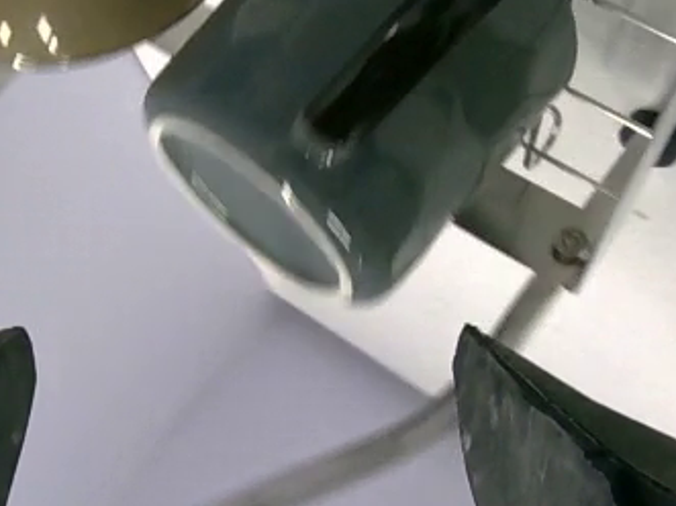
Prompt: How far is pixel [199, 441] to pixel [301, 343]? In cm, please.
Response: Roughly 17.1cm.

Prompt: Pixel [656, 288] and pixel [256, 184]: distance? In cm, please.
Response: About 27.6cm apart.

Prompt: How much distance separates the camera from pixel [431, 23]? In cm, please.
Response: Roughly 17.3cm.

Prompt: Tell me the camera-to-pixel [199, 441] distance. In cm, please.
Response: Maybe 95.5cm.

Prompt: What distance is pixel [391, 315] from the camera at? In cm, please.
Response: About 73.0cm.

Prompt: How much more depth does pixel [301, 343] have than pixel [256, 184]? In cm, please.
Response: Roughly 79.8cm farther from the camera.

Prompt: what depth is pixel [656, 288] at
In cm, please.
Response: Looks like 40.4cm.

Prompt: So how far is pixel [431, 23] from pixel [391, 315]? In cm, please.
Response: Around 56.8cm.

